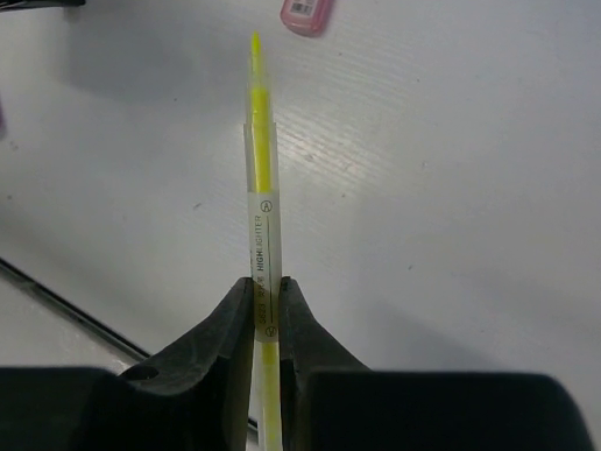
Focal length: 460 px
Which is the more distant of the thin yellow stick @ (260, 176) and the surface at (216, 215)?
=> The surface at (216, 215).
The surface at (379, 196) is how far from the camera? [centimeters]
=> 28.3 centimeters.
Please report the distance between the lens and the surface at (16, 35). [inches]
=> 13.6 inches.
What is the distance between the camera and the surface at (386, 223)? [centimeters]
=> 28.2 centimeters.
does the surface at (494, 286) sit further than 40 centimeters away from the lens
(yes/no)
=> No.
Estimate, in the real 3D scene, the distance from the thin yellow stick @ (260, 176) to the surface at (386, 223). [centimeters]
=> 15.7 centimeters.
